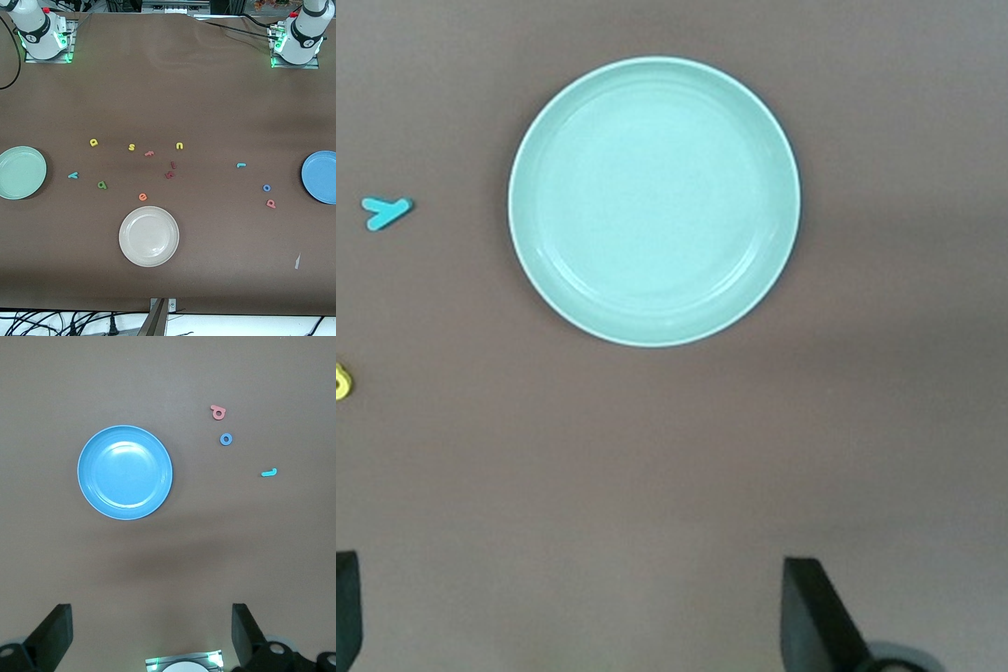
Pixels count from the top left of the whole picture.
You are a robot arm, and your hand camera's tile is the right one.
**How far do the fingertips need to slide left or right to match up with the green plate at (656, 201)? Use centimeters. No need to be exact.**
4cm right, approximately.

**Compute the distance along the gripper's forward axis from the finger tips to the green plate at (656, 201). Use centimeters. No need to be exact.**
36cm.

